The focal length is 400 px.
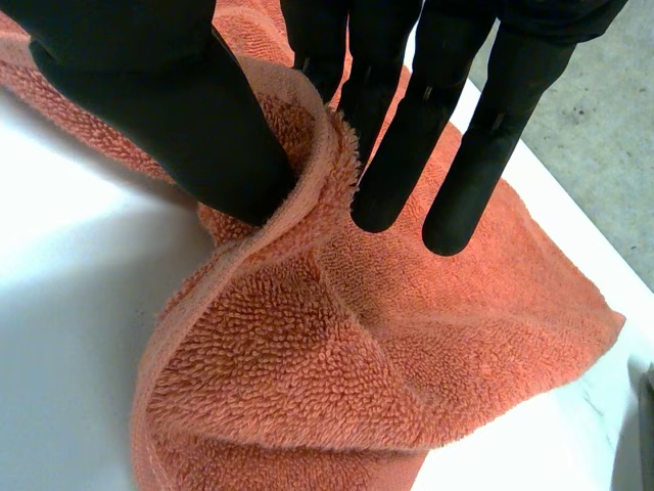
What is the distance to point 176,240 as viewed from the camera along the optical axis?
0.477 ft

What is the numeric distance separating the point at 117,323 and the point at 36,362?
22 millimetres

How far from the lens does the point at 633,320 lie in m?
0.401

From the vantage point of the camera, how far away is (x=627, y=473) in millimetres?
230

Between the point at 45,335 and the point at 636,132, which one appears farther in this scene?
the point at 636,132

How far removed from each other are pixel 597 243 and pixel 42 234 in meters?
0.580

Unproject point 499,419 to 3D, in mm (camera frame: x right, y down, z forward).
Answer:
(85, 86, 193)

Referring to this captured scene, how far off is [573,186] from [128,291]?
2.019ft

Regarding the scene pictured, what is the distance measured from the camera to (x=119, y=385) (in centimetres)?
11.3

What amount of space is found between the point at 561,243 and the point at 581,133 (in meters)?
0.235

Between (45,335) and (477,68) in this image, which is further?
(477,68)

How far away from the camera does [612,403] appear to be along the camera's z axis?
0.880ft

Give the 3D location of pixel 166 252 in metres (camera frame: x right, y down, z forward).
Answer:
(-0.055, 0.004, 0.141)

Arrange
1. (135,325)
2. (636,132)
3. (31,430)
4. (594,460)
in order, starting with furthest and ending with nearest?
(636,132) → (594,460) → (135,325) → (31,430)

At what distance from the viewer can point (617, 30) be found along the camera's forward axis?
50.3 cm

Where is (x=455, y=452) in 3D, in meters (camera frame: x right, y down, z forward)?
(0.055, 0.087, 0.166)

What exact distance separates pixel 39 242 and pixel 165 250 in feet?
0.120

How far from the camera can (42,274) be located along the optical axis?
0.115m

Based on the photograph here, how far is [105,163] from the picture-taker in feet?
0.480

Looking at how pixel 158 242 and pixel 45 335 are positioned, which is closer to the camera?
pixel 45 335

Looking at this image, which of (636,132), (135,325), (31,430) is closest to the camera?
(31,430)

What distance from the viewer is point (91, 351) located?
0.366 ft

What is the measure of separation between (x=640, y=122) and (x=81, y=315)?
639 mm
